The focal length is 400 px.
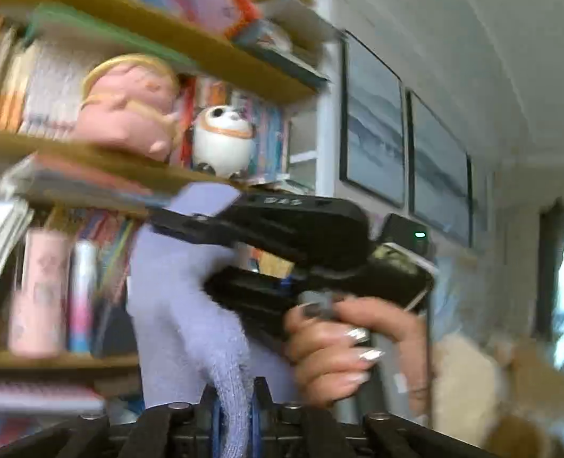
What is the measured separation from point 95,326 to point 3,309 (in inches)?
5.56

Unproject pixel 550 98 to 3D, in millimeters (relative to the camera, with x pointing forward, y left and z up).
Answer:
(2820, -2394, 1254)

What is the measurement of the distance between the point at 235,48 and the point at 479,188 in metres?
3.52

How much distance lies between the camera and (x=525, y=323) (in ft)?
10.69

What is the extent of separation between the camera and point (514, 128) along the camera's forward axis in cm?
342.0

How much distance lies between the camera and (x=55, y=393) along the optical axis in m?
0.42

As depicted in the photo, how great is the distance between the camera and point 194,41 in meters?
0.69

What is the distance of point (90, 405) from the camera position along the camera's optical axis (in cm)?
44.4

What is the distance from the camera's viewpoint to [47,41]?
526 mm

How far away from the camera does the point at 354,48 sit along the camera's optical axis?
216.0 centimetres

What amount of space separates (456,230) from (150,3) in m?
2.99

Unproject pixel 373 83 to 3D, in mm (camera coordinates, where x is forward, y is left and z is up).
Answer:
(2265, -565, 892)

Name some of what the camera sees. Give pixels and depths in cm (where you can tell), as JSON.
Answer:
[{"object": "bookshelf", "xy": [36, 143], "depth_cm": 45.3}, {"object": "lilac sock", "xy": [185, 291]}]

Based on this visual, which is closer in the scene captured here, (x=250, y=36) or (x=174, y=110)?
(x=174, y=110)

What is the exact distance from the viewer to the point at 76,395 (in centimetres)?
44.1

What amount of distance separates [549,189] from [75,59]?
13.694 feet

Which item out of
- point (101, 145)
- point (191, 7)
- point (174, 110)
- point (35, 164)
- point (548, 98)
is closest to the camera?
point (35, 164)

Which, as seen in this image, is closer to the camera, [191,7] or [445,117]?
[191,7]
